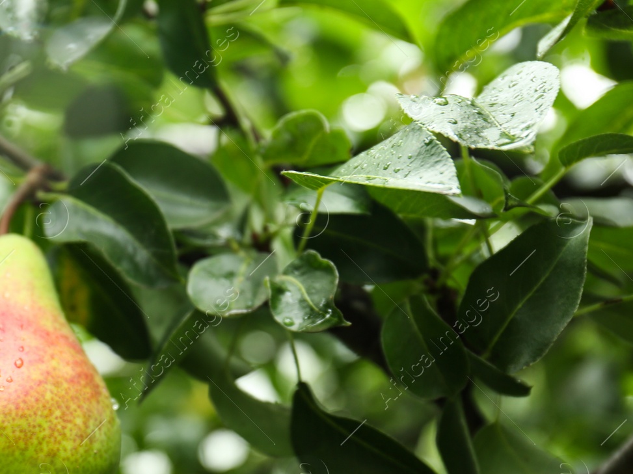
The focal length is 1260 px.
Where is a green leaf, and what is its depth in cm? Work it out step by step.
Pixel: (395, 166)
Edges: (284, 175), (451, 160)
Size in the image = sqrt((451 - 284)^2 + (175 - 160)^2) = 168 px
True size: about 4.6 cm
Distance from the camera = focal length * true size / size in the image = 1260 * 4.6 / 168 = 34.5 cm
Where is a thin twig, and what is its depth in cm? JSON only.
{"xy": [22, 196], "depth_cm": 44.4}
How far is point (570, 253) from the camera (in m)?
0.368
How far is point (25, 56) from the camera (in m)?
0.506
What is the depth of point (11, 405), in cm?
35.9
